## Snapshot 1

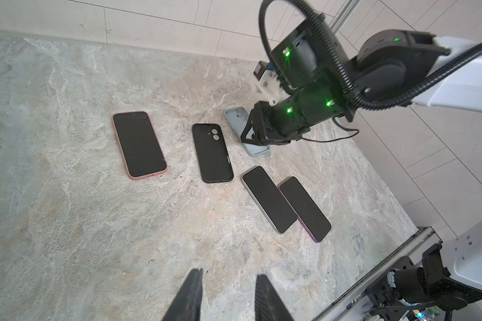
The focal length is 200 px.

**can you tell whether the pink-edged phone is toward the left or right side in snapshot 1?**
Left

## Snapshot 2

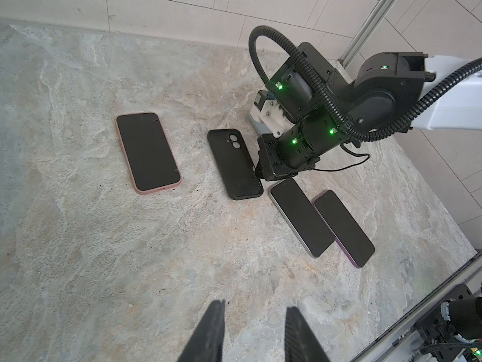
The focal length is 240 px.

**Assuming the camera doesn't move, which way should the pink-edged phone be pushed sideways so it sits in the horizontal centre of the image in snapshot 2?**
Right

